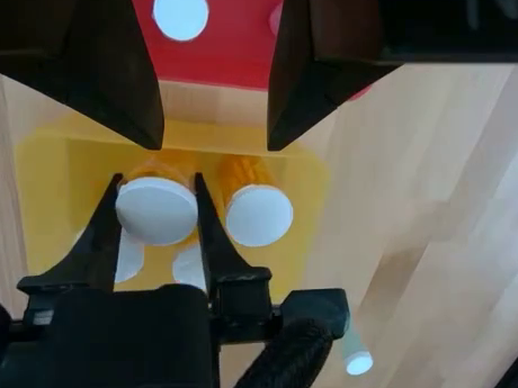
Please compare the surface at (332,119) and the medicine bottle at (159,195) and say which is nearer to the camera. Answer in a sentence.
Pretty sure it's the medicine bottle at (159,195).
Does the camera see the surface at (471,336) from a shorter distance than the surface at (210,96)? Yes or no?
no
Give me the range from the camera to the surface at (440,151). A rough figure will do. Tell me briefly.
About 328 mm.
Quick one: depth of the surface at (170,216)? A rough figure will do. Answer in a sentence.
It's about 203 mm away.
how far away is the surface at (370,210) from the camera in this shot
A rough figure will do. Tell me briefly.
347 mm or so.
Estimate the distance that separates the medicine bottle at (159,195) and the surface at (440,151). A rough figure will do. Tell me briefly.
Around 257 mm.
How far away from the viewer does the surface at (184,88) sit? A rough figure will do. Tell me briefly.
Around 257 mm.
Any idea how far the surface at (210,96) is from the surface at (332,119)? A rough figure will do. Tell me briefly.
Roughly 99 mm.
